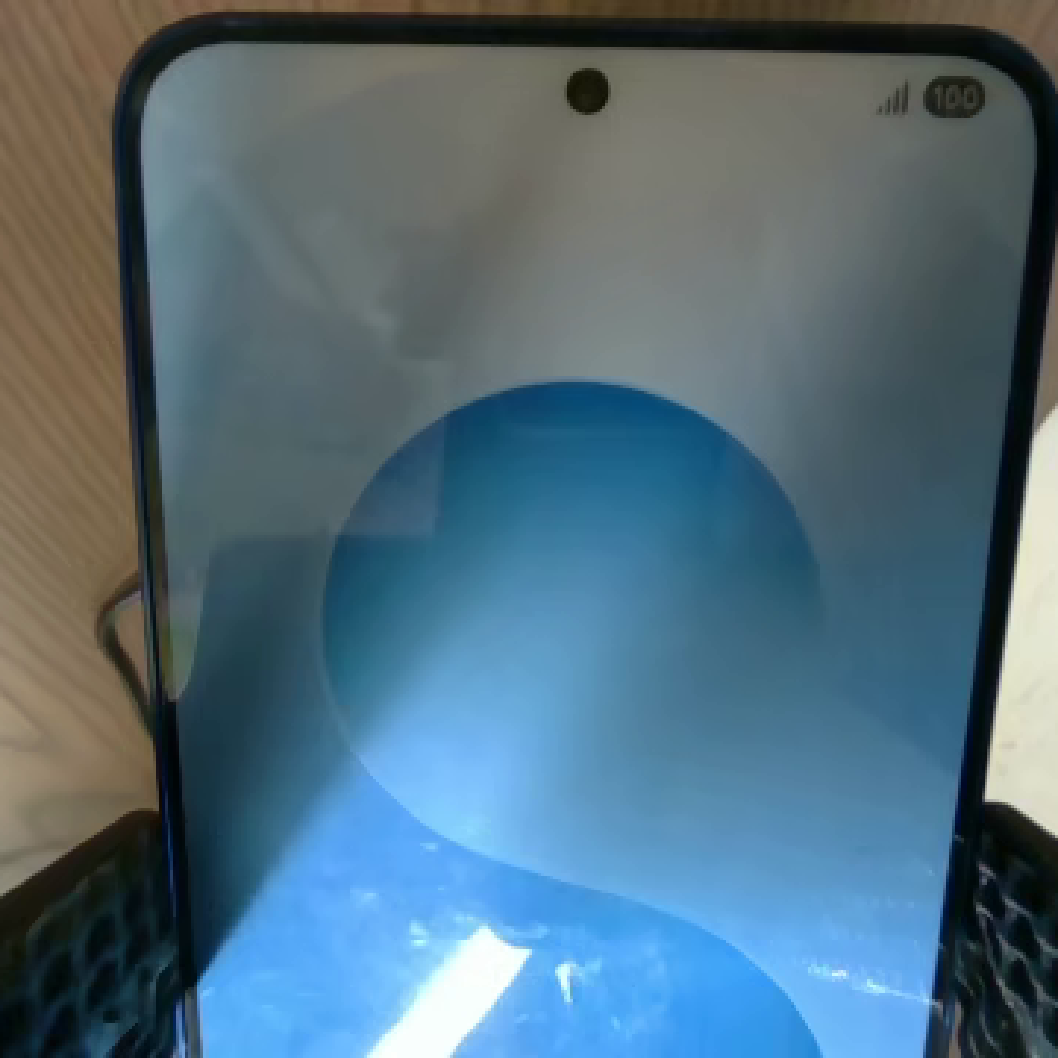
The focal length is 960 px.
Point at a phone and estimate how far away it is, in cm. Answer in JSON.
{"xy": [586, 280], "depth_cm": 7.5}
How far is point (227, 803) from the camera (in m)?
0.088
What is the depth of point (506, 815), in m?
0.087
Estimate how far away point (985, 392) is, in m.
0.076
